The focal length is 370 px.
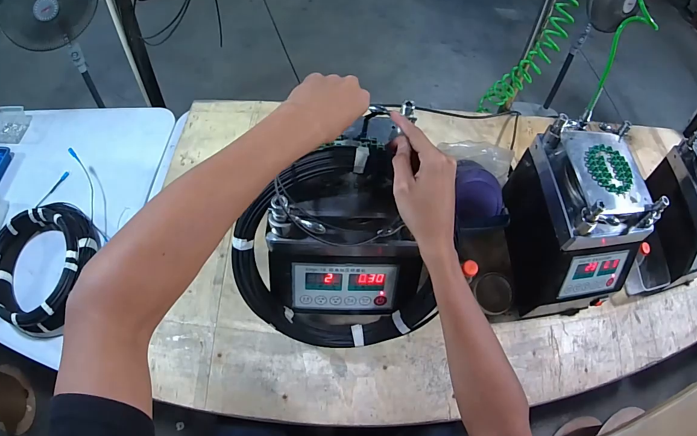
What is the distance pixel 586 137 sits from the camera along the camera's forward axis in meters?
0.553

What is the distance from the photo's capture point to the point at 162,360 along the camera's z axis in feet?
1.935

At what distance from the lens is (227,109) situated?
90.8 cm

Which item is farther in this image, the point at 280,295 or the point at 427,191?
the point at 280,295

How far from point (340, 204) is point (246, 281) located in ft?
0.555

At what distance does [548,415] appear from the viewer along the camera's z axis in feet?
4.036

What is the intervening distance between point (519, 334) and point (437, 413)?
0.223 m

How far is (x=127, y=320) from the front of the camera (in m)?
0.215

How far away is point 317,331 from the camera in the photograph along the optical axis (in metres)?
0.541

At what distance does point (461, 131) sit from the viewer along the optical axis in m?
0.912

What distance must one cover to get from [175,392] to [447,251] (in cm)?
52.3

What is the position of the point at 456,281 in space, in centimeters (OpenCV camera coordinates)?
(12.0, 7.3, 39.8)

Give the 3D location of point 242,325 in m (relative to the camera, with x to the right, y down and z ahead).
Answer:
(-0.187, 0.202, 0.639)

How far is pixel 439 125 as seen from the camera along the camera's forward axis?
91.8 cm

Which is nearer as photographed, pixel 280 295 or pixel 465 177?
pixel 280 295

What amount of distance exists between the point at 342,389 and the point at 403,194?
39.2 cm

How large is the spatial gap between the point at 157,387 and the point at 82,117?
848 mm

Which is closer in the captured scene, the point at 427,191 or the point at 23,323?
the point at 427,191

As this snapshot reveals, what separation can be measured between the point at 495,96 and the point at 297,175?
70.5cm

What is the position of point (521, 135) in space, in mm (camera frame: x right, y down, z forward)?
(475, -204, 915)

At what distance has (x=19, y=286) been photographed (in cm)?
63.1
